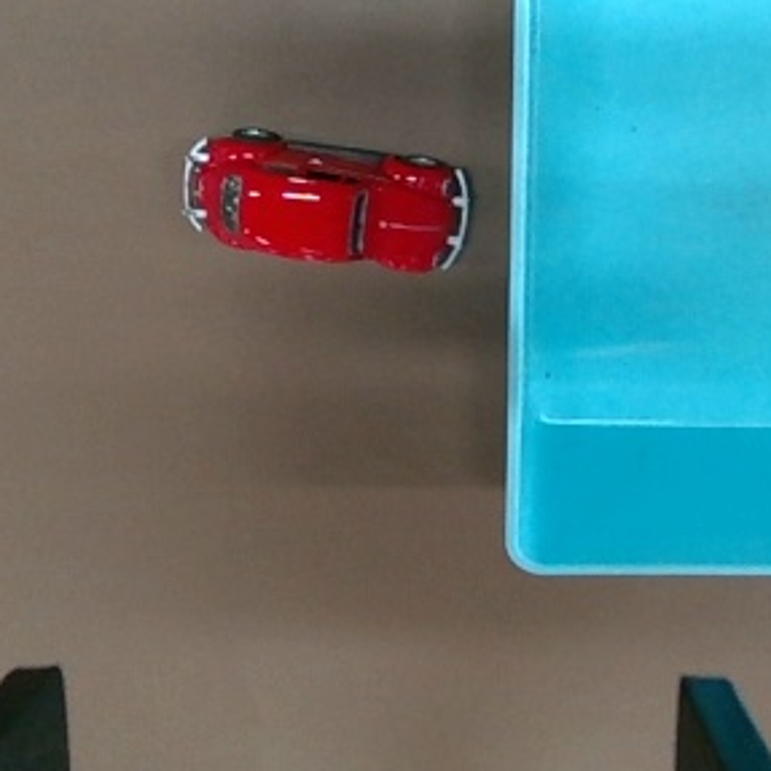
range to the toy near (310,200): 39.8 centimeters.
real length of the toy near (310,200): 11.2 centimeters.
